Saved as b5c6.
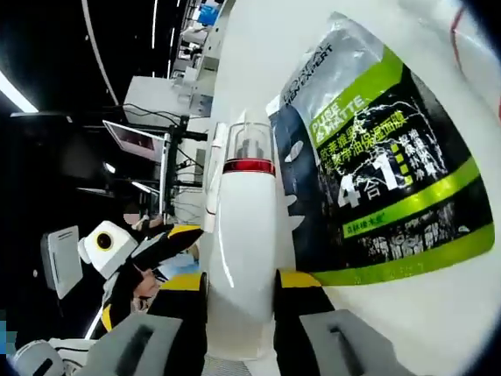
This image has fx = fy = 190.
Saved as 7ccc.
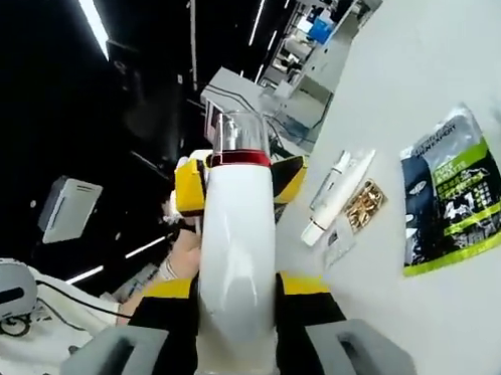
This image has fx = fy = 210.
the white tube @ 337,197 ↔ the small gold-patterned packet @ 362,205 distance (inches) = 1.9
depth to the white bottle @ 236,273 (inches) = 3.6
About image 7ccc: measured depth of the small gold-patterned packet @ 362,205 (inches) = 10.7
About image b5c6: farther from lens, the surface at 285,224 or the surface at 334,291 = surface at 285,224
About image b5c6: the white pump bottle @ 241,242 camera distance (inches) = 3.7
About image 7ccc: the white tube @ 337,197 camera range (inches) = 12.4
